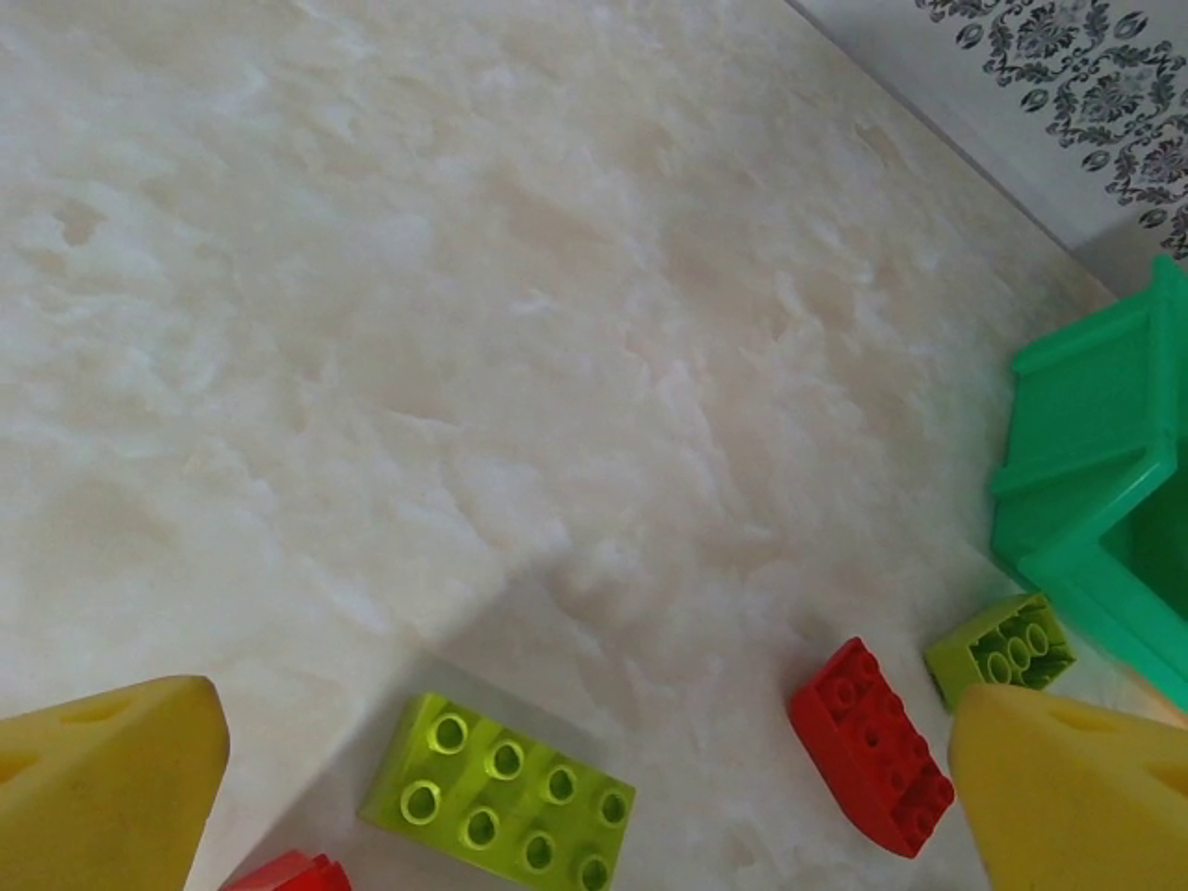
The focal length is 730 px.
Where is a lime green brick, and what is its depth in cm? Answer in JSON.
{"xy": [498, 789], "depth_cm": 17.9}
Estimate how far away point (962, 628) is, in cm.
29.8
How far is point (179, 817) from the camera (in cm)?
8.5
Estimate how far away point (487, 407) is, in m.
0.239
